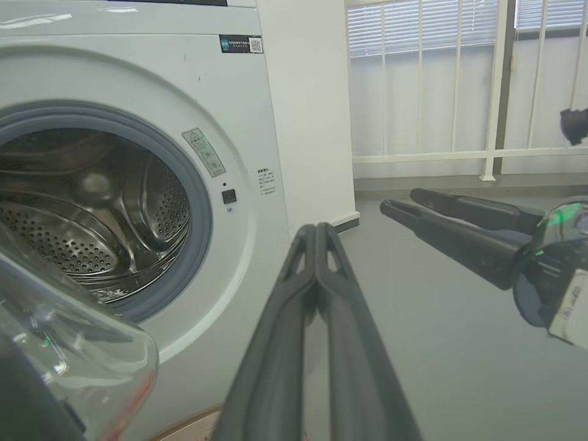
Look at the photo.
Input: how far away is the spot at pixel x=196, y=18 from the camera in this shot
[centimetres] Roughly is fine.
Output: Roughly 42 cm.
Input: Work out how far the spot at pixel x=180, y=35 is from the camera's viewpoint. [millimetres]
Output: The camera is 419 mm from the spot at pixel x=180, y=35.
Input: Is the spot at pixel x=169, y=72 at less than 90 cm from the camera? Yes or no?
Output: Yes
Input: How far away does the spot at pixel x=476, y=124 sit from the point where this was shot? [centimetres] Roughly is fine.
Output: 168 cm from the camera.
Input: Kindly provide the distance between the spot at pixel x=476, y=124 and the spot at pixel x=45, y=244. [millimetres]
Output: It's about 2024 mm.
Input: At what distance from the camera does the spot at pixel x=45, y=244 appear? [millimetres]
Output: The depth is 747 mm.
